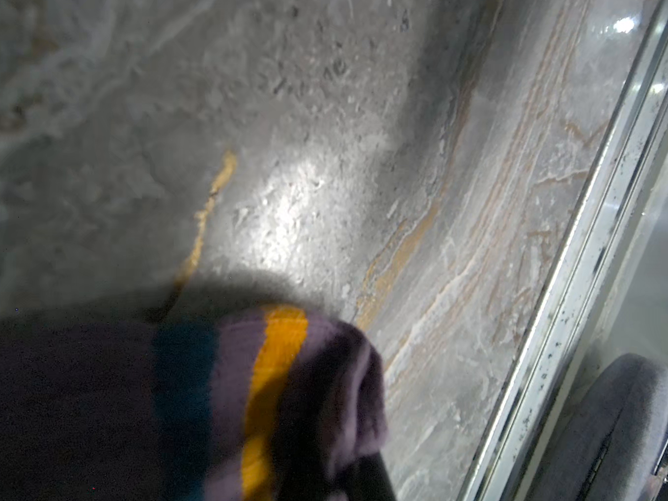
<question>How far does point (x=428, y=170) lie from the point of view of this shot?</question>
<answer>4 in</answer>
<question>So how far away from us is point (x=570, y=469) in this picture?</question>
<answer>7 in</answer>
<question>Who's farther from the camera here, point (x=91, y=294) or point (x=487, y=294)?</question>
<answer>point (x=487, y=294)</answer>
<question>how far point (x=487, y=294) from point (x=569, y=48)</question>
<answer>3 in</answer>
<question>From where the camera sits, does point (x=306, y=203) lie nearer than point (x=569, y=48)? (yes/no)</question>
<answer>yes</answer>
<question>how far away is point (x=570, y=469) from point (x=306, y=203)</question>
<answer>8 in</answer>
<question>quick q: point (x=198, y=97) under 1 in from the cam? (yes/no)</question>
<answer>no</answer>
